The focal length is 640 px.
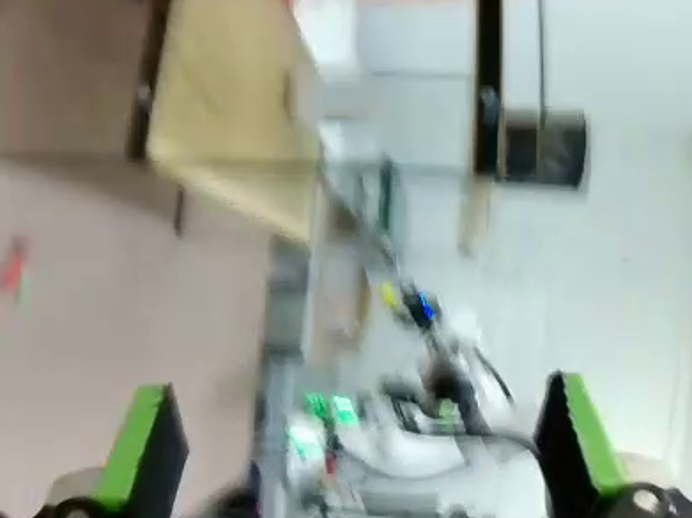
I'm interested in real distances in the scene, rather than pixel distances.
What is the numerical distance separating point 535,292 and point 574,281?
260 mm

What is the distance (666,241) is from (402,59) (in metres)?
2.081

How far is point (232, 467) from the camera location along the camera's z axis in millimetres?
990

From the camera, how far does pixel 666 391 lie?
3.671 meters

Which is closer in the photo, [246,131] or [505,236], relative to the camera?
[246,131]

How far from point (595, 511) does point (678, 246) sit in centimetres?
421.1

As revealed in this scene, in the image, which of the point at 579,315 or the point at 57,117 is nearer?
the point at 57,117

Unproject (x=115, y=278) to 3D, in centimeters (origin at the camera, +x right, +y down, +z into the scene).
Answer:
(-23.0, 2.1, 61.1)

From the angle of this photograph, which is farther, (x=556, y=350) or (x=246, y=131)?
(x=556, y=350)

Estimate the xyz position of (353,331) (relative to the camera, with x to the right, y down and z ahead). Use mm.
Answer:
(33, 338, 2955)

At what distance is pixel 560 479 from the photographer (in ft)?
0.400

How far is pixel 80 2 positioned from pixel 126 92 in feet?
0.389

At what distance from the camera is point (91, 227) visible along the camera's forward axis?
1.826ft

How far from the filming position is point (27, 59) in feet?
1.429

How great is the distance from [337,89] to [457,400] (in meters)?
0.551

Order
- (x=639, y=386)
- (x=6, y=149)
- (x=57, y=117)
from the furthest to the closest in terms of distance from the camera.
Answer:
(x=639, y=386)
(x=57, y=117)
(x=6, y=149)

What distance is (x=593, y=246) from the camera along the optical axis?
3.869 metres

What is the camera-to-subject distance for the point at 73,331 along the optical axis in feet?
1.756

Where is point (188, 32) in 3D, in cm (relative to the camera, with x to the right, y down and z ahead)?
(-9.3, -13.3, 35.2)

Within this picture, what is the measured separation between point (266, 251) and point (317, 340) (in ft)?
4.618

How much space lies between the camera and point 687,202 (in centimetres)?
376.4

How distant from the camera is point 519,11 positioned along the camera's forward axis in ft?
9.181

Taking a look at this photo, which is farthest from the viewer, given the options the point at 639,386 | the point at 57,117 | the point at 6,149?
the point at 639,386
